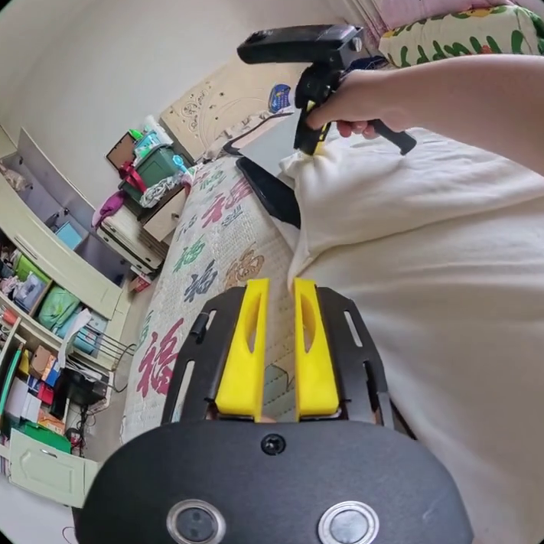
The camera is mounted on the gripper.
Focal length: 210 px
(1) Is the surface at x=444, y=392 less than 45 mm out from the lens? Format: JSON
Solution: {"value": false}
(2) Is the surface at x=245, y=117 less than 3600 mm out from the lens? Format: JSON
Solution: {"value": true}
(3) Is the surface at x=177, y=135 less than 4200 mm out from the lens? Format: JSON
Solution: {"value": true}
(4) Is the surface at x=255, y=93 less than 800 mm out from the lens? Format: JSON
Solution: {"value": false}
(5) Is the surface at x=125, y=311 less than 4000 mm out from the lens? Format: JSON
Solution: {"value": true}
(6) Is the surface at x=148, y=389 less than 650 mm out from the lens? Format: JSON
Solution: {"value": true}
